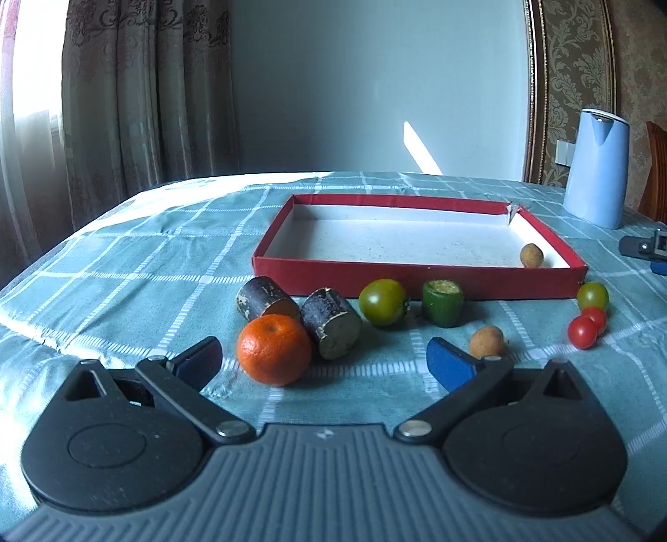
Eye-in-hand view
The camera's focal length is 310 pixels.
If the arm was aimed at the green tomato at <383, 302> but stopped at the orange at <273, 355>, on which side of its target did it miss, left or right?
Left
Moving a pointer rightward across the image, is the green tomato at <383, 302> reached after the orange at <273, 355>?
Yes
